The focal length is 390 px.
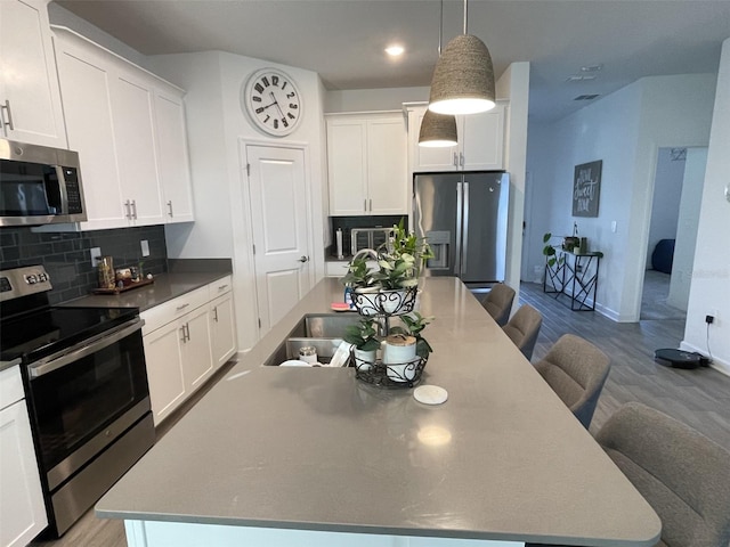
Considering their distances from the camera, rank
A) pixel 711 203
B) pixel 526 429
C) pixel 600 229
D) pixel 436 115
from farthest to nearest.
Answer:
pixel 600 229 > pixel 711 203 > pixel 436 115 > pixel 526 429

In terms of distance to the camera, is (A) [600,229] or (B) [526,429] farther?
(A) [600,229]

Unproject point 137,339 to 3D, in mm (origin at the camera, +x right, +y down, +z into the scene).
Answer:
(-1266, 365, 2158)

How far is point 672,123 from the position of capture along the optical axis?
4.18 metres

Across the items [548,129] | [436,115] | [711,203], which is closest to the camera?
[436,115]

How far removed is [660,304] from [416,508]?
6.12m

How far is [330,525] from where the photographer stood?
0.72 m

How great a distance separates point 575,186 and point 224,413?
20.0 feet

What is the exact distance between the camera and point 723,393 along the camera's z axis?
9.66 feet

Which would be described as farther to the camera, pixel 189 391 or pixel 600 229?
pixel 600 229

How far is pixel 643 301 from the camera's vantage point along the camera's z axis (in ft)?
18.3

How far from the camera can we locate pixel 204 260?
11.9 ft

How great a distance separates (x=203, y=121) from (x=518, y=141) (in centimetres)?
294

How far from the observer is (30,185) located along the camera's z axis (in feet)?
6.15

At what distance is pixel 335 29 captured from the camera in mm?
2910

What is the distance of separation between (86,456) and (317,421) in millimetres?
1481

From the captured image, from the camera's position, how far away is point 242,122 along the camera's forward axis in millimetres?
3506

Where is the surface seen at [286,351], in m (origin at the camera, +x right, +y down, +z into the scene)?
(-0.35, 0.35, 1.72)

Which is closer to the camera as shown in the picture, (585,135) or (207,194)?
(207,194)

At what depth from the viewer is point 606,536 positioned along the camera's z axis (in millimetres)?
680

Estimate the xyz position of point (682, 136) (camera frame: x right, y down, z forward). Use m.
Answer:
(3.42, -1.48, 4.18)

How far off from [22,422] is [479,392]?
69.7 inches

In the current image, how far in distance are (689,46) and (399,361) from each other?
13.3 feet
